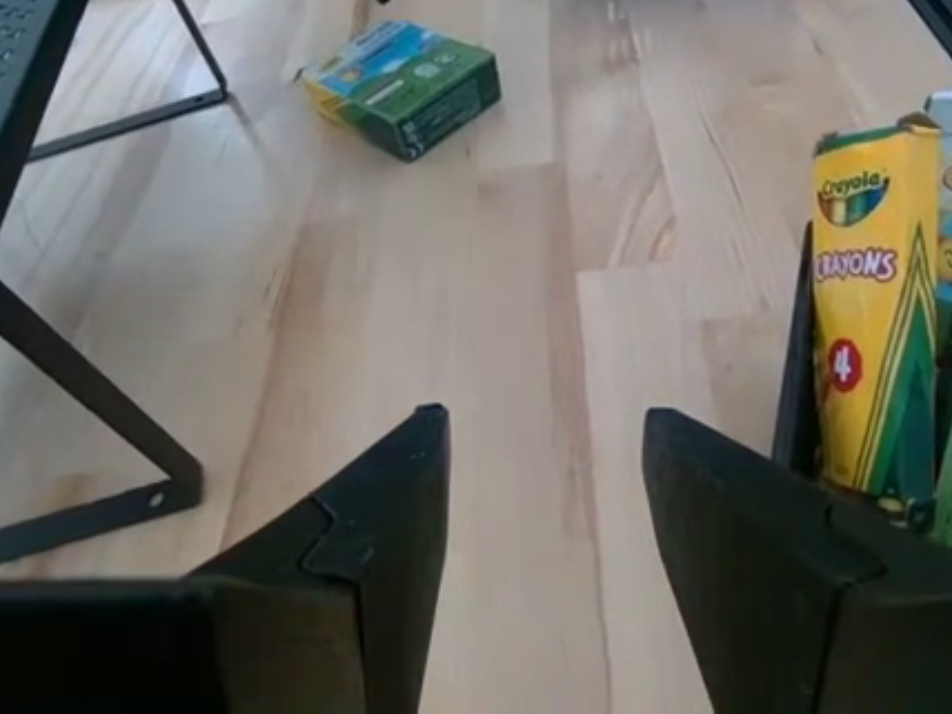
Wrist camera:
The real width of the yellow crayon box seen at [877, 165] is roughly 3.2 cm.
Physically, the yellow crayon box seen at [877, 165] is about 9.7 cm in length.
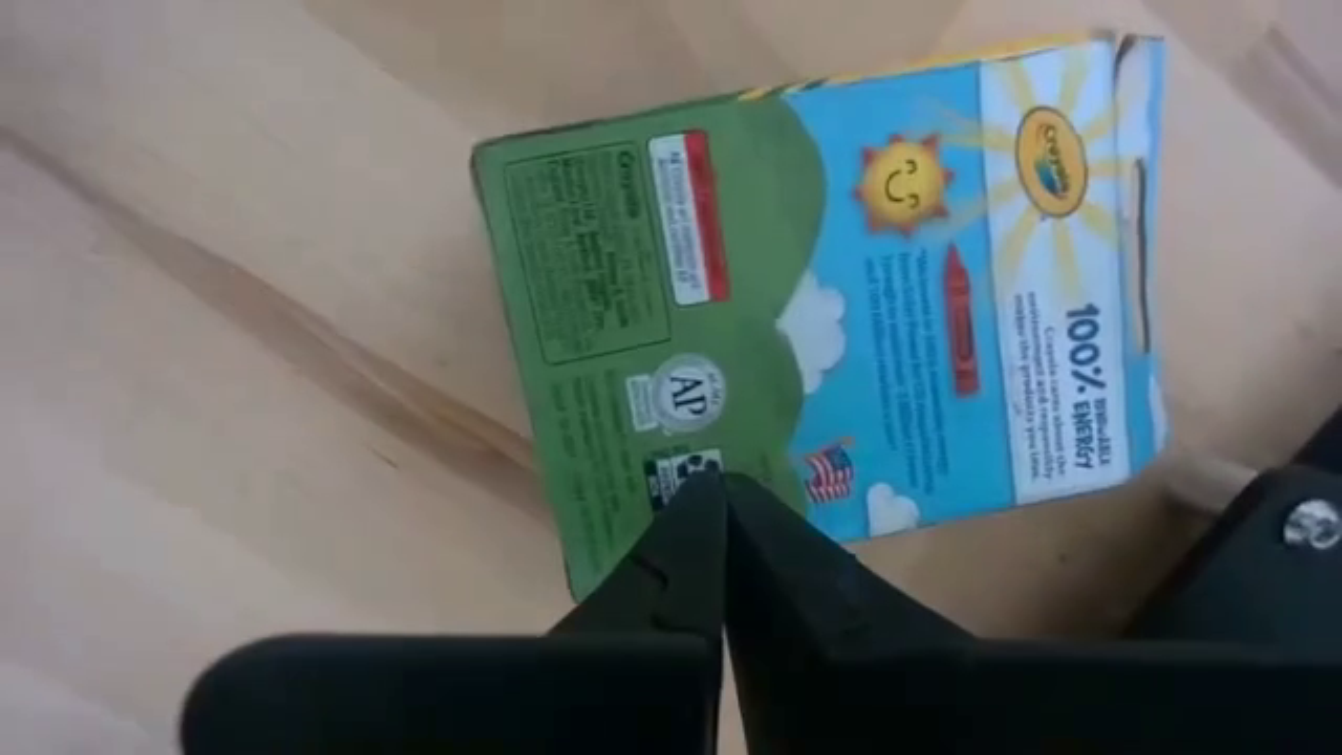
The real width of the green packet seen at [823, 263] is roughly 6.9 cm.
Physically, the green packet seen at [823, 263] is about 9.9 cm in length.
